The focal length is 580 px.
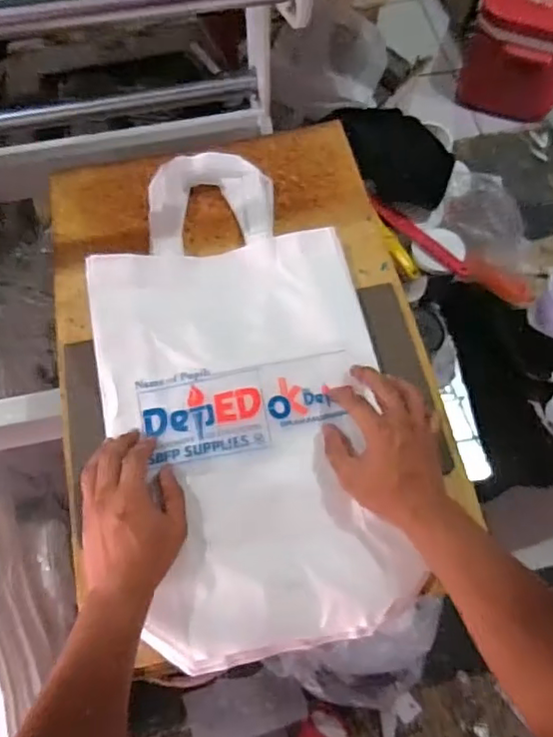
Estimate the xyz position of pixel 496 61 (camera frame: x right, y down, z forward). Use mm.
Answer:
(707, -986, 1863)

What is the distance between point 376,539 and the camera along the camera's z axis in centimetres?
54.6

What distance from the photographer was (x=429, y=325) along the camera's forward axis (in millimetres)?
981

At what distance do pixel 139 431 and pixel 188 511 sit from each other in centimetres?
9.7

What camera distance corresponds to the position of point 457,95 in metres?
2.004

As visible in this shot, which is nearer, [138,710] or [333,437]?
[333,437]

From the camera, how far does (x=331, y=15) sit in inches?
62.07

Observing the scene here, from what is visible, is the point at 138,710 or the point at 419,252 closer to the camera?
the point at 419,252

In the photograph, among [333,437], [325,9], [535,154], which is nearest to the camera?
[333,437]

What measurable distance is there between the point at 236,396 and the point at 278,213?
0.867 feet

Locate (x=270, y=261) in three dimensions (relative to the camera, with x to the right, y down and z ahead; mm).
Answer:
(-7, -124, 669)

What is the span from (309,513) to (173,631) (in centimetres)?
16.5

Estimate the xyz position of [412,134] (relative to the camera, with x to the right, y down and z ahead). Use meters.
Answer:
(0.278, -0.477, 1.182)

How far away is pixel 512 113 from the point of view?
1919 mm

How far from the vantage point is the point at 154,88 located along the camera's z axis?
110.2 cm

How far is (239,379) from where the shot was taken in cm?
61.4

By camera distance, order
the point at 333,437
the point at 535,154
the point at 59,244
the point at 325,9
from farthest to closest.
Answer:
the point at 325,9 > the point at 535,154 > the point at 59,244 > the point at 333,437

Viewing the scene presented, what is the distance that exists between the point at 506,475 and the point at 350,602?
71.6 cm

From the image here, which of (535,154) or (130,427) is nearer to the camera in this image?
(130,427)

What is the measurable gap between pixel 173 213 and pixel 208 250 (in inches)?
2.48

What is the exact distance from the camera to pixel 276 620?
0.529 meters

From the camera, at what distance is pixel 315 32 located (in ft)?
5.281

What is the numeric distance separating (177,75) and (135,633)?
99.2cm
